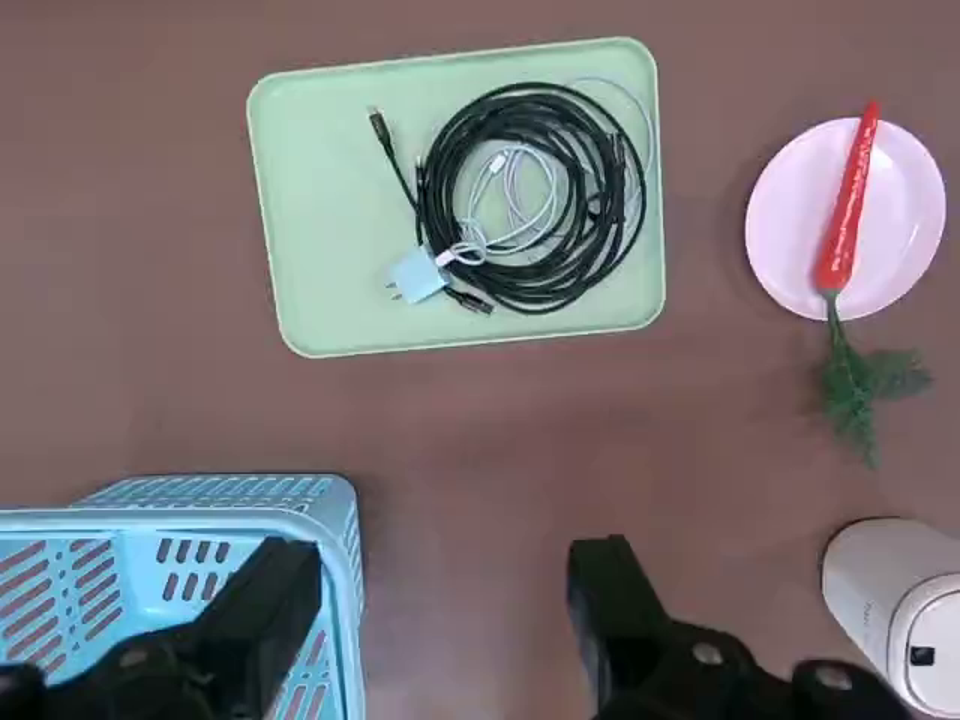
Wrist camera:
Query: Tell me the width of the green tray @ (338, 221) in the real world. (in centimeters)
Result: 26.7
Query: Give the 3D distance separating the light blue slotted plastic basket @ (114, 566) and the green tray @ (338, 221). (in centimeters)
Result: 43.5
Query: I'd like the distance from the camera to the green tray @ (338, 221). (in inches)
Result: 22.0
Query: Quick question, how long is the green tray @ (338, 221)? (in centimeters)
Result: 38.0
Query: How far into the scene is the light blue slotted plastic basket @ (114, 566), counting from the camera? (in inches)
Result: 24.0
